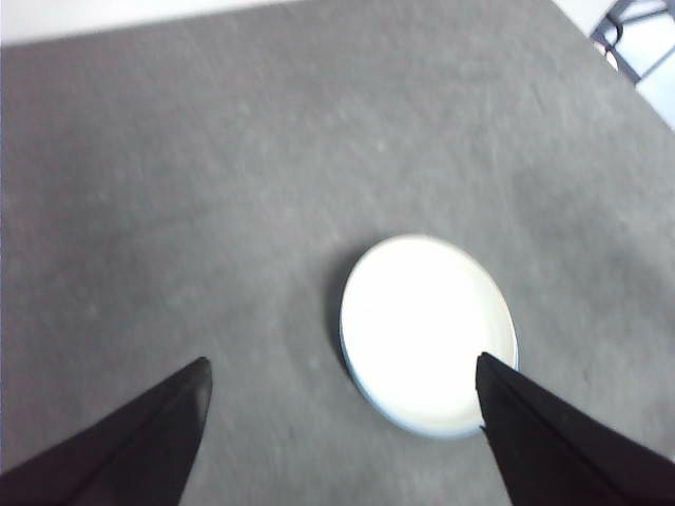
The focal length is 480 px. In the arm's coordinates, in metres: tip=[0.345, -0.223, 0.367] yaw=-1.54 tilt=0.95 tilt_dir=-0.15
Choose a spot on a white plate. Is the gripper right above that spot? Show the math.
White plate: at (427, 332)
Where the gripper would land: (247, 500)
Error right in the picture ≈ 0.175 m
Error up in the picture ≈ 0.166 m
Picture right, in the arm's axes = (cos(yaw), sin(yaw)) = (cos(-1.54), sin(-1.54)) = (0.031, -1.000)
Picture up, in the arm's axes = (-sin(yaw), cos(yaw)) = (1.000, 0.031)
Move = error right × picture right + error up × picture up = 0.175 × (0.031, -1.000) + 0.166 × (1.000, 0.031) = (0.171, -0.170) m
Target = tip + move = (0.345, -0.223) + (0.171, -0.170) = (0.516, -0.393) m
Length of the move = √(0.171² + (-0.170)²) = 0.241 m
Lined up (within 0.02 m)? 0.241 ≥ 0.02, so no
